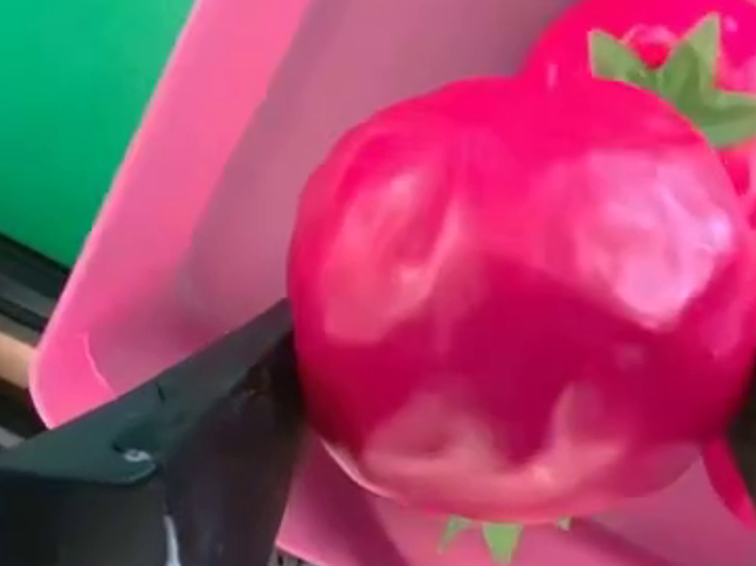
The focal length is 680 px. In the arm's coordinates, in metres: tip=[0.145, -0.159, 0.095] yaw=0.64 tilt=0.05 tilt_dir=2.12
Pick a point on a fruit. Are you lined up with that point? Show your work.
Fruit: at (523, 269)
Going straight down, the gripper lands at: (493, 330)
Offset right in the picture: about 0.000 m
Offset up in the picture: about 0.022 m
Picture right, in the arm's axes = (cos(yaw), sin(yaw)) = (cos(0.64), sin(0.64)) = (0.802, 0.597)
Picture up, in the arm's axes = (-sin(yaw), cos(yaw)) = (-0.597, 0.802)
Move = offset right * picture right + offset up * picture up = 0.000 * (0.802, 0.597) + 0.022 * (-0.597, 0.802) = (-0.013, 0.018) m
Goal = tip + move = (0.145, -0.159) + (-0.013, 0.018) = (0.132, -0.141) m
Length of the move = sqrt((-0.013)^2 + 0.018^2) = 0.022 m
Lined up (within 0.02 m)? 0.022 >= 0.02, so no
